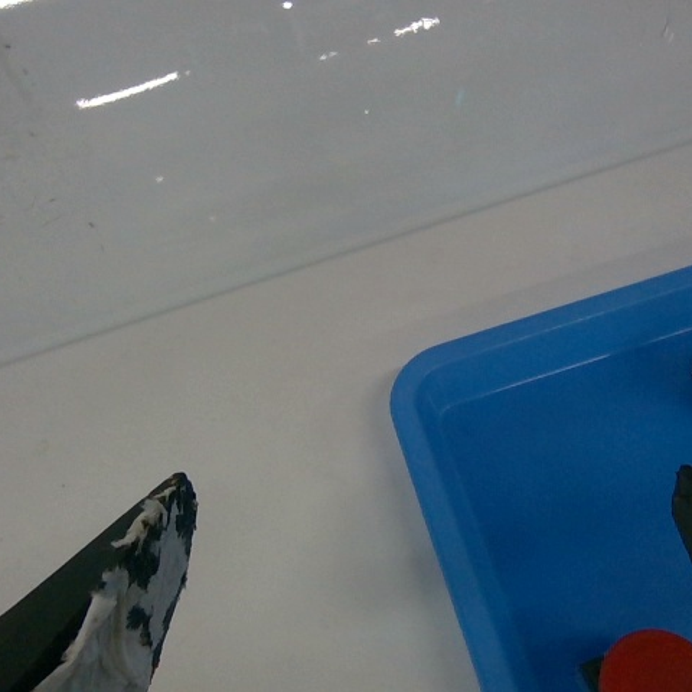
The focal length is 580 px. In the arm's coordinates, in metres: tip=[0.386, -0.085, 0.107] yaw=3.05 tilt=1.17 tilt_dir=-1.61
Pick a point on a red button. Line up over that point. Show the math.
Red button: pixel (652, 659)
Going straight down, the gripper lands at: (471, 656)
Offset right in the picture ≈ 0.058 m
Offset up in the picture ≈ -0.011 m
Picture right, in the arm's axes = (cos(yaw), sin(yaw)) = (cos(3.05), sin(3.05)) = (-0.996, 0.091)
Picture up, in the arm's axes = (-sin(yaw), cos(yaw)) = (-0.091, -0.996)
Move = offset right × picture right + offset up × picture up = 0.058 × (-0.996, 0.091) + (-0.011) × (-0.091, -0.996) = (-0.057, 0.016) m
Target = tip + move = (0.386, -0.085) + (-0.057, 0.016) = (0.329, -0.069) m
Length of the move = √((-0.057)² + 0.016²) = 0.059 m
Lined up already (within 0.02 m)? 0.059 ≥ 0.02, so no
